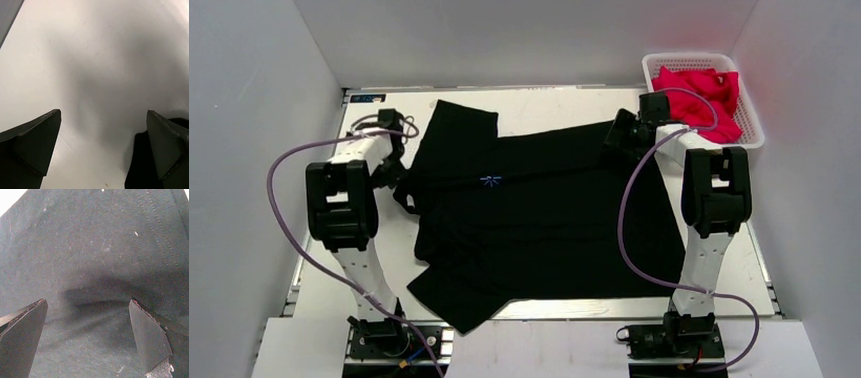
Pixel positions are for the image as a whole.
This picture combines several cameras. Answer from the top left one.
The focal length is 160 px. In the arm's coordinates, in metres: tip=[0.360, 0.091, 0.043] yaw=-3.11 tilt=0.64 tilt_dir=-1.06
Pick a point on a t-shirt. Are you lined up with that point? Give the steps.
T-shirt: pixel (137, 173)
Where the gripper would land if lowered straight down: (113, 101)
Error right in the image ≈ 0.033 m
Error up in the image ≈ -0.095 m
Image right, in the arm's axes = (cos(yaw), sin(yaw)) = (cos(-3.11), sin(-3.11)) = (-1.000, -0.032)
Image up, in the arm's axes = (-sin(yaw), cos(yaw)) = (0.032, -1.000)
Move = error right * image right + error up * image up = 0.033 * (-1.000, -0.032) + (-0.095) * (0.032, -1.000) = (-0.036, 0.094) m
New position = tip + move = (0.360, 0.091) + (-0.036, 0.094) = (0.324, 0.185) m
Length of the move = sqrt((-0.036)^2 + 0.094^2) = 0.101 m
Lined up (within 0.02 m)? 0.101 >= 0.02, so no
